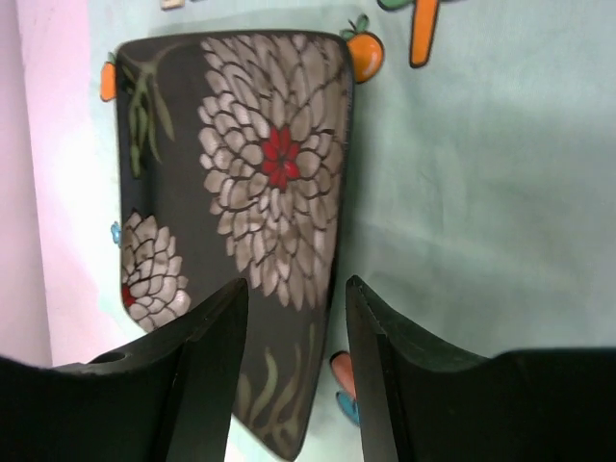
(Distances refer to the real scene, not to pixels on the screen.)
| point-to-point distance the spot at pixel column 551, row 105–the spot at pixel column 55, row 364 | 0.78 m |
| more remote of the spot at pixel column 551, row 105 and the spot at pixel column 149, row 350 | The spot at pixel column 551, row 105 |
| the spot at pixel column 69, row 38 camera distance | 0.38 m |
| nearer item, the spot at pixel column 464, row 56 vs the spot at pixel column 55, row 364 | The spot at pixel column 464, row 56 |
